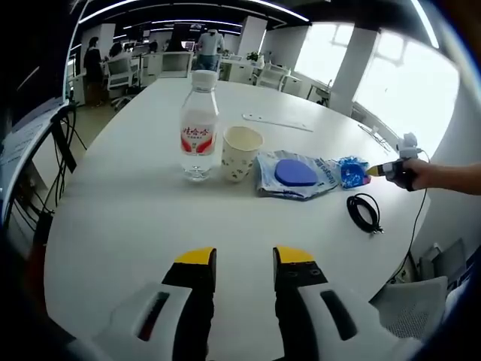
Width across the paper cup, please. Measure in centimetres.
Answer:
5.2 cm
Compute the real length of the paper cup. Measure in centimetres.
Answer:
9.5 cm
